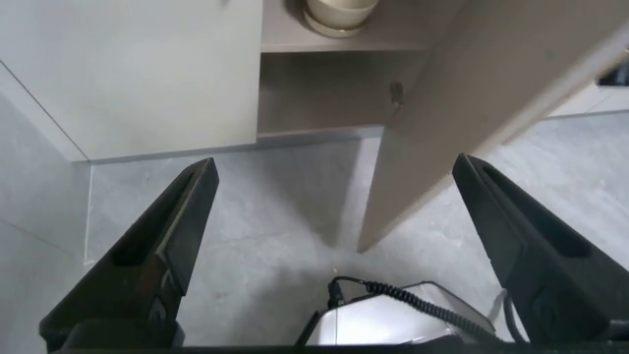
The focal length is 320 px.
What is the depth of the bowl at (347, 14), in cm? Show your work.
Actual size: about 10.8 cm
Opposite edges: (312, 14), (369, 14)
Size in pixels = 369 - 312 = 57 px
Distance = focal length * actual size / size in pixels = 320 * 10.8 / 57 = 60.6 cm
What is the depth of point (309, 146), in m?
1.003
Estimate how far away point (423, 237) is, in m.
0.964
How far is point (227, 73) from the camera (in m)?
0.613
